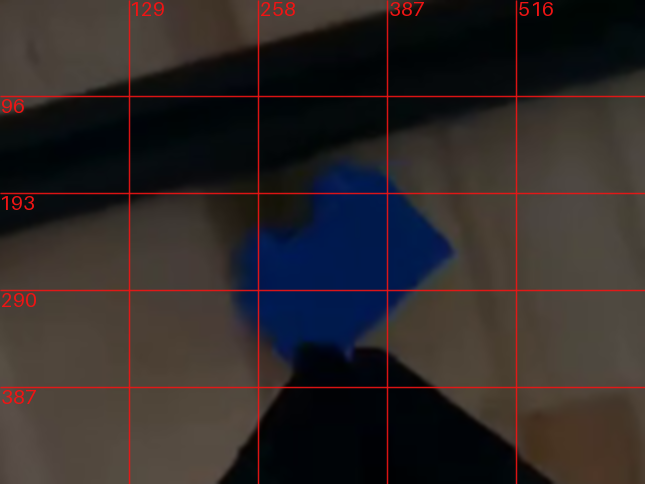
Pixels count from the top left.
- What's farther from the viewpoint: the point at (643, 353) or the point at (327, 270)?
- The point at (643, 353)
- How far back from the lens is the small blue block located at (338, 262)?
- 13.8 centimeters
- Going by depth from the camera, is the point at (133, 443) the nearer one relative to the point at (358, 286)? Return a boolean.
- False
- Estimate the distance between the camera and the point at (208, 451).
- 16.8 centimeters
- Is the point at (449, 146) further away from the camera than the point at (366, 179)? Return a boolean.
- True
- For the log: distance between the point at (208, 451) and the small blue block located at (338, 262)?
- 5.5 centimeters
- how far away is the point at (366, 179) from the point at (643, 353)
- 7.1 centimeters
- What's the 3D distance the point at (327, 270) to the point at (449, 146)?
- 4.4 centimeters
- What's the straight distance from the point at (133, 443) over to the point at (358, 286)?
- 6.2 centimeters
